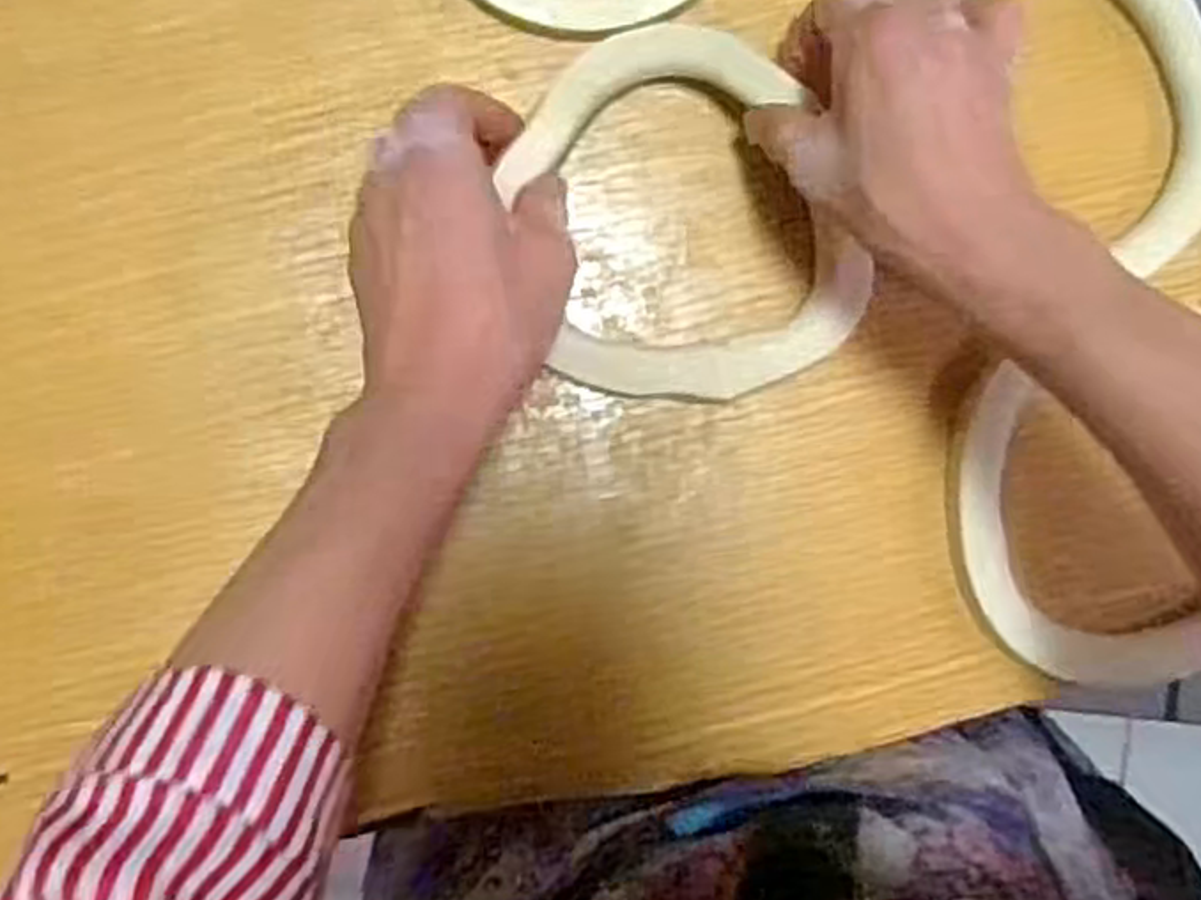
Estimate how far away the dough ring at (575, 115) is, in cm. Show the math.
Edges: (601, 41), (744, 397)
Real span ≈ 14.9 cm
Span in pixels = √((744 − 601)² + (397 − 41)²) = 384 px
Focal length ≈ 1230 px
Distance from the camera = focal length × real span ÷ span in pixels = 1230 × 14.9 ÷ 384 = 47.7 cm
